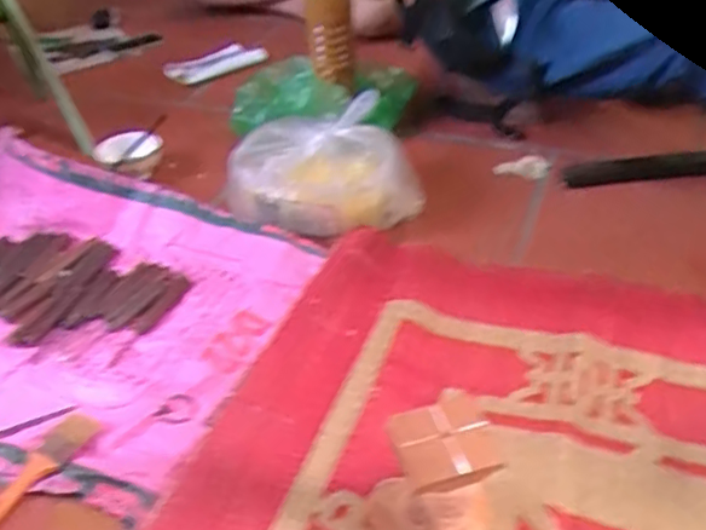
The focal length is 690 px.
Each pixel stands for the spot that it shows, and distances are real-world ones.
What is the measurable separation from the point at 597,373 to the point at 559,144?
555 millimetres

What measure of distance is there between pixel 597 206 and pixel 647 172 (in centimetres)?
11.2

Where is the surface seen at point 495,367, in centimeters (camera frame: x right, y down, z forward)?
(17.3, 12.5, 83.8)

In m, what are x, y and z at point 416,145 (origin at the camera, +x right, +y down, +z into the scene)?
(0.106, -0.200, 1.150)

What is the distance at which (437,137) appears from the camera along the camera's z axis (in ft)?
3.907

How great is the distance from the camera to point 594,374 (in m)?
0.807

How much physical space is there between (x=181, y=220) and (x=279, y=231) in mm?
149

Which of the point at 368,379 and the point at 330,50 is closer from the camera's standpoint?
the point at 368,379

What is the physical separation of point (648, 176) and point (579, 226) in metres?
0.171

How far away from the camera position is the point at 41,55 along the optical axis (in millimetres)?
1361

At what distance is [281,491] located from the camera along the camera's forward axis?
2.329 ft

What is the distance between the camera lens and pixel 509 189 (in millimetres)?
1106

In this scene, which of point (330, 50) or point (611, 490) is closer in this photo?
point (611, 490)

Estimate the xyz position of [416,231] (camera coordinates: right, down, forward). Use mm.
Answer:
(95, -50, 1029)

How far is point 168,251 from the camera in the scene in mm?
1003

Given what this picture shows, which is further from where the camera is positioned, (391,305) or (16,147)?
(16,147)

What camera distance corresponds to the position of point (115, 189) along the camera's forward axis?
1.055 meters

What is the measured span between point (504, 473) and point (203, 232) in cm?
54.9

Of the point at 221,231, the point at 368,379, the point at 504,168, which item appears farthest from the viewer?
the point at 504,168

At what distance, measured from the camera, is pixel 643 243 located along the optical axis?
1.003 m

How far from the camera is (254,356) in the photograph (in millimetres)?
856

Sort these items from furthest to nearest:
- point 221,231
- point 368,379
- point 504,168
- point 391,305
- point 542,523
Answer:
point 504,168 → point 221,231 → point 391,305 → point 368,379 → point 542,523

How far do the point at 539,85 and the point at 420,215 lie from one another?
29.3 centimetres
